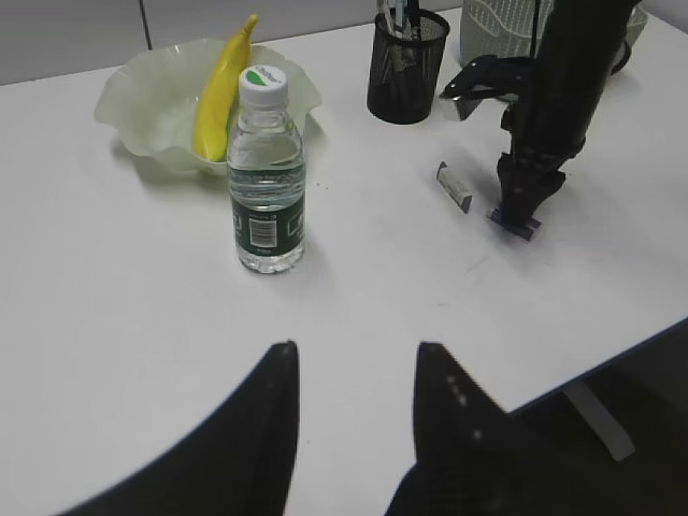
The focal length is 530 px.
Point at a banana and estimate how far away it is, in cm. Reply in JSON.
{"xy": [220, 86], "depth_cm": 55.3}
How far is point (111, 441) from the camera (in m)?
0.347
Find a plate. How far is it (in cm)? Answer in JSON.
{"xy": [141, 109], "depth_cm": 55.4}
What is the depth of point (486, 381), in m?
0.396
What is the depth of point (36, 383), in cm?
36.9
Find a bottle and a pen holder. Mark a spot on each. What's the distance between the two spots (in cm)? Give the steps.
Bottle: at (267, 177), depth: about 37.5 cm
Pen holder: at (406, 67), depth: about 56.8 cm
Gap in the image plane: about 18.5 cm
Depth gap = 56.8 - 37.5 = 19.3 cm
Distance = sqrt(gap in the image plane^2 + depth gap^2) = sqrt(18.5^2 + 19.3^2) = 26.7 cm
